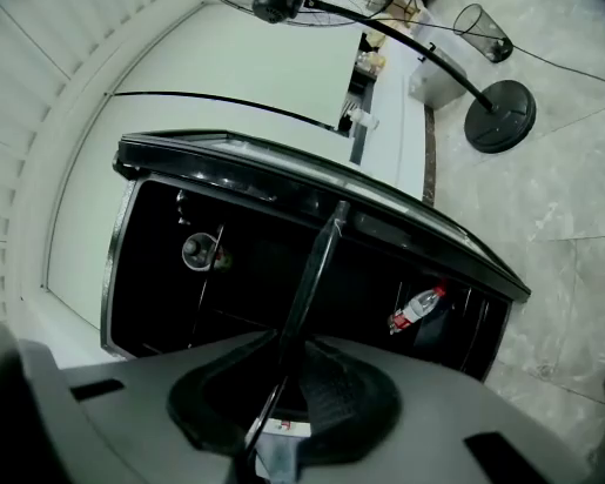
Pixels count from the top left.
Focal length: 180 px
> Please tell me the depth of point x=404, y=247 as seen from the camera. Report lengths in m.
0.258 m.
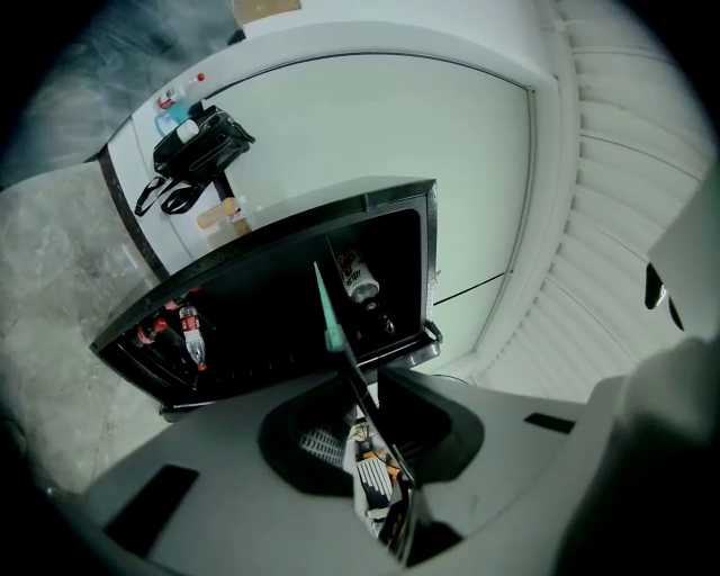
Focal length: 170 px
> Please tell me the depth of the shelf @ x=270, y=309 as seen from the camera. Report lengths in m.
0.626 m.
